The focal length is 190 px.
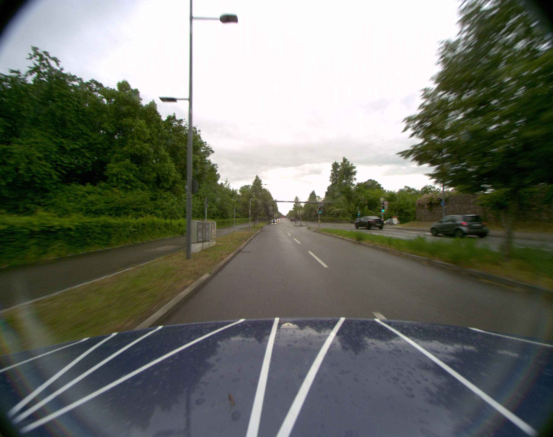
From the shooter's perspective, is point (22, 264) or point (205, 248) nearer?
point (22, 264)

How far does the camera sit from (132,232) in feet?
35.3

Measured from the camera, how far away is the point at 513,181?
4.11 metres

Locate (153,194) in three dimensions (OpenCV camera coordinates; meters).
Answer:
(-12.13, -2.57, 19.06)

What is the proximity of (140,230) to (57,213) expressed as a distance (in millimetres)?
6749

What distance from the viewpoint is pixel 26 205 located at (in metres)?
13.4

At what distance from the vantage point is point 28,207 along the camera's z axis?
12.8 m

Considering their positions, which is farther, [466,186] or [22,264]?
[22,264]

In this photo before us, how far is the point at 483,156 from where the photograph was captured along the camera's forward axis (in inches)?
174

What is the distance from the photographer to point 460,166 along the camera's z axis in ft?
16.2

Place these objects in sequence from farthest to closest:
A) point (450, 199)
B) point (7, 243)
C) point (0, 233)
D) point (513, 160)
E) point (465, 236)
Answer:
1. point (450, 199)
2. point (465, 236)
3. point (7, 243)
4. point (0, 233)
5. point (513, 160)

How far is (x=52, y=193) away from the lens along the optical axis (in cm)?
1441

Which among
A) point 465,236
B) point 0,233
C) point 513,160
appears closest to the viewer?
point 513,160

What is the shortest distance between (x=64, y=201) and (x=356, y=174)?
198 feet

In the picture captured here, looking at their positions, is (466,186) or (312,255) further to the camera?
(312,255)

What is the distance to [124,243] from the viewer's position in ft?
34.2

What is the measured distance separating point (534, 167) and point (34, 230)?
1379cm

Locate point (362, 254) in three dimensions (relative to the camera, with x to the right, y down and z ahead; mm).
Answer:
(3832, 1510, 8787)

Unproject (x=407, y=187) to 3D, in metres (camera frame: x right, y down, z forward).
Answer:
(50.50, -13.02, 75.70)

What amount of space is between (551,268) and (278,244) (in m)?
10.5

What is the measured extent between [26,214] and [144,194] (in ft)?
22.8

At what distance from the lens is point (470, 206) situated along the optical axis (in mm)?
20084

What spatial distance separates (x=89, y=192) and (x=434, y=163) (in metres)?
21.2
